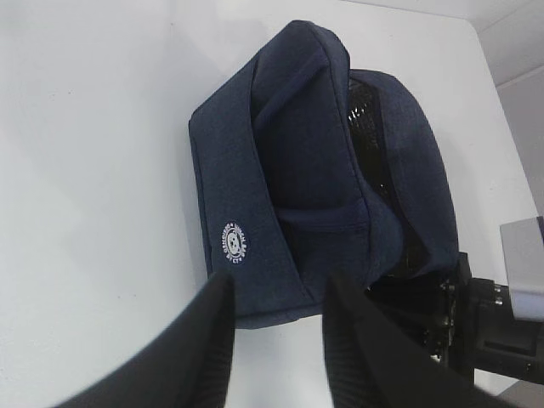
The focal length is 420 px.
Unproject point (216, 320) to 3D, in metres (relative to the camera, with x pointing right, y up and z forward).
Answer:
(-0.012, -0.027, 0.090)

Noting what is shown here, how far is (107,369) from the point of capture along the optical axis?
28.7cm

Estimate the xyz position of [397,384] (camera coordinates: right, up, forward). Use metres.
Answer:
(0.020, -0.031, 0.067)

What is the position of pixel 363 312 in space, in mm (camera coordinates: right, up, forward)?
(20, -27, 93)

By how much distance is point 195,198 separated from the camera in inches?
13.57

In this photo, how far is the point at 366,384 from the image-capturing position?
75mm

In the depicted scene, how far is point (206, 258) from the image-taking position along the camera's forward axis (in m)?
0.34

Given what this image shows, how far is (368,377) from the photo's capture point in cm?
7.3

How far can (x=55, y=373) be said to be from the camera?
27.0 centimetres

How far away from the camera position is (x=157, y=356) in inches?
2.98

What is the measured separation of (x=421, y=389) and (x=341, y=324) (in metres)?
0.03

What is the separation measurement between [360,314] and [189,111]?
29.5 centimetres

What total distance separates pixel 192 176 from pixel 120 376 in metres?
0.28

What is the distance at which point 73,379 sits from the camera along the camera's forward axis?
27.4cm

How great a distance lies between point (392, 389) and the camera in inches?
2.57

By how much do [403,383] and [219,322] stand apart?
41 millimetres
